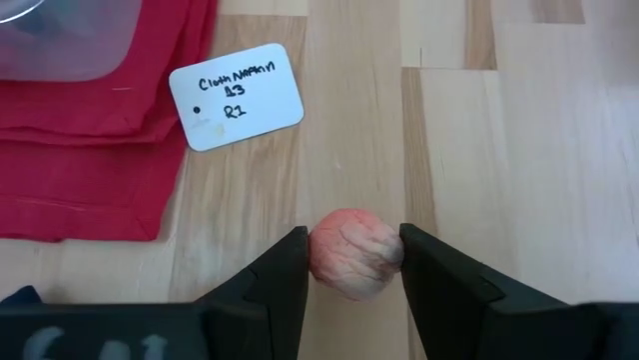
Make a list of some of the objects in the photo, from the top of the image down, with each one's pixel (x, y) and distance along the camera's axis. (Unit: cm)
white label tag: [221, 101], 13.6 cm
red cloth napkin: [101, 159], 12.9 cm

